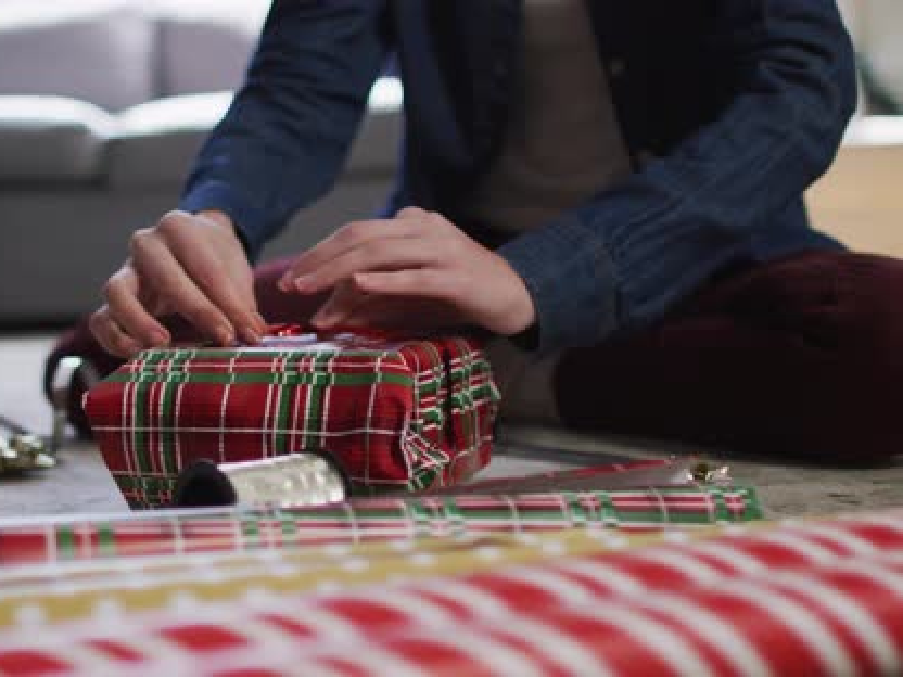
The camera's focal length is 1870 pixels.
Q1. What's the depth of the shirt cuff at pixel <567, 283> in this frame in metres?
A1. About 1.21 m.

